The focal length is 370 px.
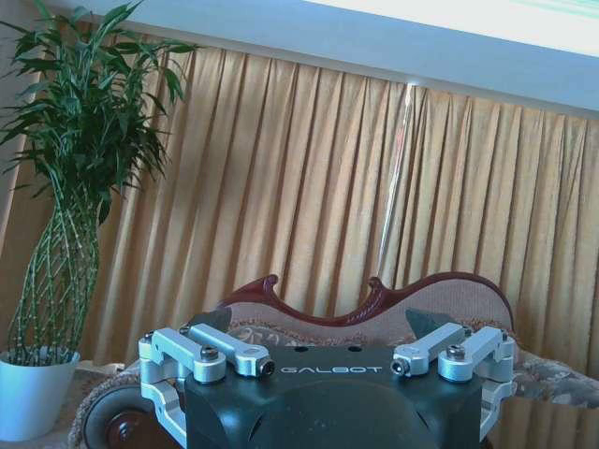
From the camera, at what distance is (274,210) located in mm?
2555

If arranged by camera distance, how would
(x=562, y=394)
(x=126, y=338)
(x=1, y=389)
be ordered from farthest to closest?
(x=126, y=338) → (x=1, y=389) → (x=562, y=394)

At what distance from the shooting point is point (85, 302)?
182.3 centimetres

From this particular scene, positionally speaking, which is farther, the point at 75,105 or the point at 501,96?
the point at 501,96

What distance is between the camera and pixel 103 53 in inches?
71.41

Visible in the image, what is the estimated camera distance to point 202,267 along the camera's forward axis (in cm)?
253.4

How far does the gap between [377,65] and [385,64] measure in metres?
0.049

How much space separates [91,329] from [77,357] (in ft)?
1.918

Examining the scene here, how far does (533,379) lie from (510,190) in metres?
1.561

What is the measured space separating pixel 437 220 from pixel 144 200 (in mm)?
2055

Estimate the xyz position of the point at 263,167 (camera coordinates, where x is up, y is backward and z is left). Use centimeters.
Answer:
(42.9, -256.3, 26.3)

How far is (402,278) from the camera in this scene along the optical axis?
8.470 ft

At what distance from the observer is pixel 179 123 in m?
2.536

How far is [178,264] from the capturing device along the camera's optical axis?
2520 millimetres

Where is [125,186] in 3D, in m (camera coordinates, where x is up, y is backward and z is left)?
(0.285, -2.430, 1.162)

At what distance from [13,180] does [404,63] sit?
261.7cm

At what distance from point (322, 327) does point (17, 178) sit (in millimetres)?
2220

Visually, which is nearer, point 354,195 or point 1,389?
point 1,389

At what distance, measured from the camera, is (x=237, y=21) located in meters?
2.099

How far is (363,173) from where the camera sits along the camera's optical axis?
2.587 meters

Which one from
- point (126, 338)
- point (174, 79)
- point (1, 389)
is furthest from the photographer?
point (126, 338)

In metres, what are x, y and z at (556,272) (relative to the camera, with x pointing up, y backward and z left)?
(-0.313, -2.652, -1.850)
